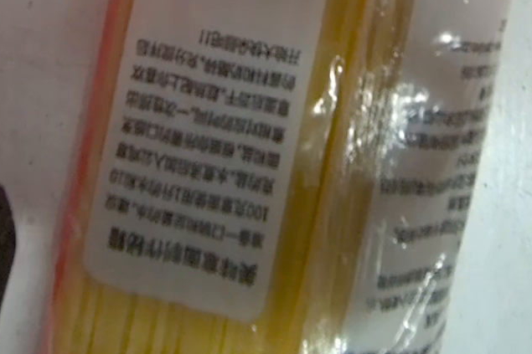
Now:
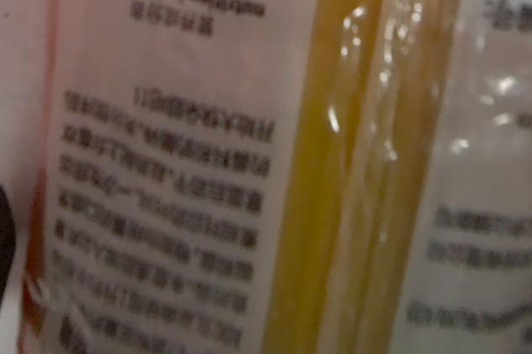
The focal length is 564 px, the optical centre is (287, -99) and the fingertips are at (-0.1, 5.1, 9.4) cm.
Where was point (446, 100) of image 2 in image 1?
[409, 32]
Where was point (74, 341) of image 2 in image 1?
[129, 240]
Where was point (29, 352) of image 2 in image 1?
[69, 274]
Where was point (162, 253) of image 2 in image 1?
[211, 154]
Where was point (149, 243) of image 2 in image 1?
[201, 148]
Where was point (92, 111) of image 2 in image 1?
[159, 54]
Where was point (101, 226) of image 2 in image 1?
[162, 141]
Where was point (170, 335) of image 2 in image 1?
[214, 218]
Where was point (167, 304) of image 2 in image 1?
[213, 193]
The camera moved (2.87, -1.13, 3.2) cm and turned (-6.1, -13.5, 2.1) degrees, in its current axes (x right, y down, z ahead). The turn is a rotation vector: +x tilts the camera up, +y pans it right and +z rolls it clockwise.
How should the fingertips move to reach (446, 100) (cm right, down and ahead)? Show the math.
Match in image 1: (409, 32)
Lens distortion: small
Corrected for the turn = (409, 32) rotated by (6.1, 13.5, -2.1) degrees = (559, -29)
Shift in y = -29 − 100 = -129 px
Pixels from centre = -29 − (-99) = 70 px
Depth = (focal length × move down − pixels from centre × move ahead) / shift = (564 × (-1.13) − 70 × 3.2) / (-129) = (-637.32 − 224) / (-129) = -861.32 / (-129) = 6.7 cm
Right of the camera ≈ 1.9 cm
Down from the camera ≈ 2.2 cm
From the fingertips = (right, down, depth) − fingertips = (1.9, 2.2, 6.7) − (-0.1, 5.1, 9.4) = (2.0, -2.9, -2.7) cm
If I closed now, would that point be between the fingertips? no
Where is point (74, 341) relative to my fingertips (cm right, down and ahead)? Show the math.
Match in image 1: (129, 240)
Lens distortion: small
Corrected for the turn = (129, 240) rotated by (6.1, 13.5, -2.1) degrees = (281, 156)
Shift in x = 281 − 74 = 207 px
Pixels from centre = 281 − 287 = -6 px
Depth = (focal length × move right − pixels from centre × move ahead) / shift = (564 × 2.87 − (-6) × 3.2) / 207 = (1618.68 − (-19.2)) / 207 = 1637.88 / 207 = 7.9 cm
Right of the camera ≈ -3.0 cm
Down from the camera ≈ 5.8 cm
From the fingertips = (right, down, depth) − fingertips = (-3.0, 5.8, 7.9) − (-0.1, 5.1, 9.4) = (-2.9, 0.7, -1.5) cm
If I closed now, would that point be between the fingertips? maybe
